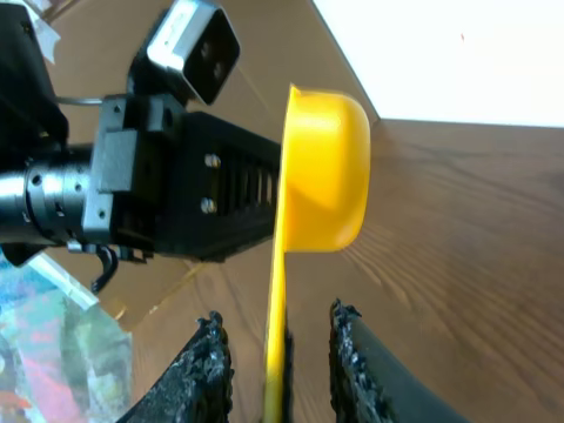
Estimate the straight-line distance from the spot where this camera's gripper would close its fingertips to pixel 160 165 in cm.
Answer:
10.0

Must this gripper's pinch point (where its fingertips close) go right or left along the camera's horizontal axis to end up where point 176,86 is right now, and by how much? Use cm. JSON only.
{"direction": "left", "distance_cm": 4.9}

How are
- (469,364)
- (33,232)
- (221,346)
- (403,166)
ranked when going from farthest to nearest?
1. (403,166)
2. (469,364)
3. (33,232)
4. (221,346)

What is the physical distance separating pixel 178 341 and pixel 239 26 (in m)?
0.656

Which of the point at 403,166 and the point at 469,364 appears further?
the point at 403,166

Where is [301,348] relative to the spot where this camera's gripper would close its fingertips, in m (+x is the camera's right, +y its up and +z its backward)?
(0.031, -0.153, -0.429)

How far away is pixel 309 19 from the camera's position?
84.7 centimetres

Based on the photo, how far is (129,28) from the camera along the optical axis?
72.9 cm

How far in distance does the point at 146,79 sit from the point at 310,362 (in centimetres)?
41.8

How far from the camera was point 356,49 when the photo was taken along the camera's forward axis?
0.842 meters

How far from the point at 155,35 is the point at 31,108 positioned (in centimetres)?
7.2

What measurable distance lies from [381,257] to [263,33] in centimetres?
55.1

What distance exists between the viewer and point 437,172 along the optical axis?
0.651 metres

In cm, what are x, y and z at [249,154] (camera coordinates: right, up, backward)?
(-1.5, 2.6, -17.4)

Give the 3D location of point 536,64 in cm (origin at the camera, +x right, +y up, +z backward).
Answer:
(34.1, 19.8, -52.3)

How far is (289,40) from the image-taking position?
84.4 cm

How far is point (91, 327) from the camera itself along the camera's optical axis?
0.862 m

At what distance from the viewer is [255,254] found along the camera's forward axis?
805 millimetres

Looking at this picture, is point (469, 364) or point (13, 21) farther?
point (469, 364)

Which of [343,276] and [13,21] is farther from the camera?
[343,276]

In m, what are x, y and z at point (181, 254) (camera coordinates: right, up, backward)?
(-0.044, -0.019, -0.166)

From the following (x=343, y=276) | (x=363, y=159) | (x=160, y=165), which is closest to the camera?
(x=363, y=159)

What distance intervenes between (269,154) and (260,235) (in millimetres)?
38

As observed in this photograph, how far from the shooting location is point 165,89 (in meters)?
0.192

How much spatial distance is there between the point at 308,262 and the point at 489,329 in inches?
12.66

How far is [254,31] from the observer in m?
0.813

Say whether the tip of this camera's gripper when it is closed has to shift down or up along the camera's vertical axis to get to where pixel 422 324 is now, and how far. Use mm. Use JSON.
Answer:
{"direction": "down", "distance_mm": 96}
